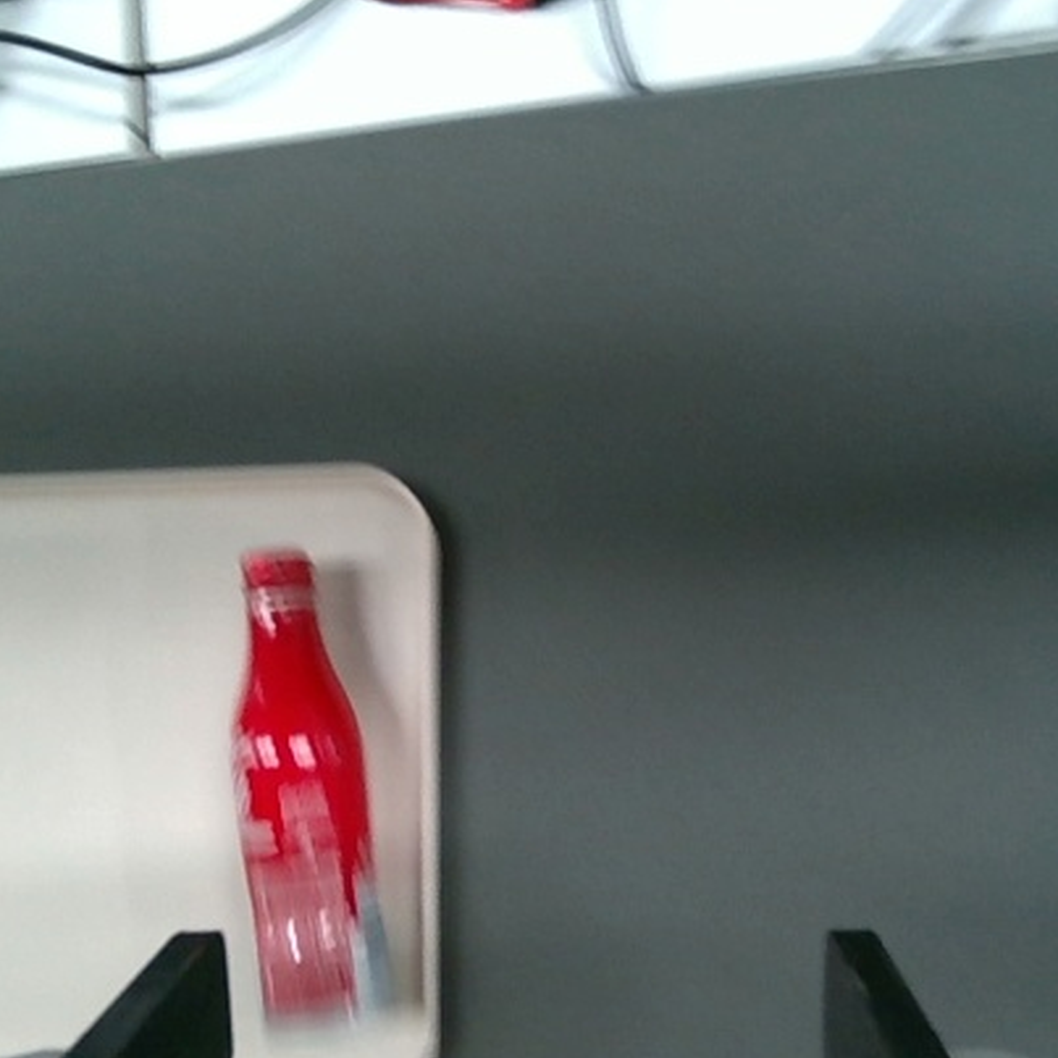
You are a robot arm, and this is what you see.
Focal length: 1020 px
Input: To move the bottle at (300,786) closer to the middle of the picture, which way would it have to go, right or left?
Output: Right
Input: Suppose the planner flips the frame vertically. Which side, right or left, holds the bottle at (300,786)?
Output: Left
